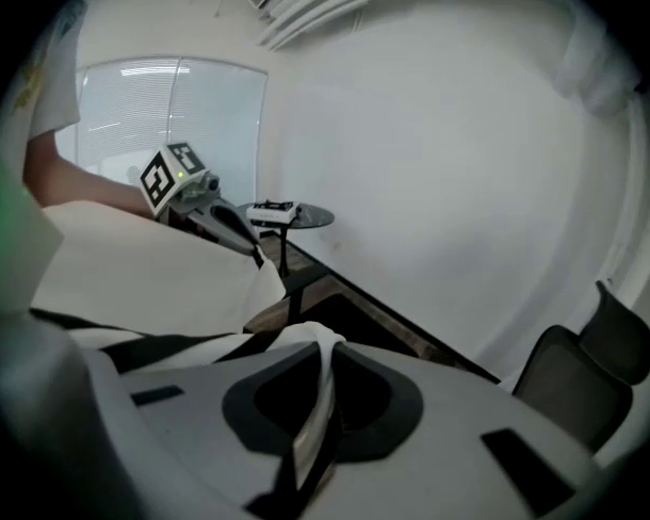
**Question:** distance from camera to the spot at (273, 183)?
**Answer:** 7.1 ft.

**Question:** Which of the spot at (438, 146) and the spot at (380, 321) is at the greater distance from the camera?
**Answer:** The spot at (380, 321).

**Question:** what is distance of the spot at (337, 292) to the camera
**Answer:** 5.2 ft.

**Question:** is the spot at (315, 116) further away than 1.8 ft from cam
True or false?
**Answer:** True.

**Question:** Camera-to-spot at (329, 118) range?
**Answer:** 4.1 ft.

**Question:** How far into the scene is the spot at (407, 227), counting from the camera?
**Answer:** 3.6 ft.

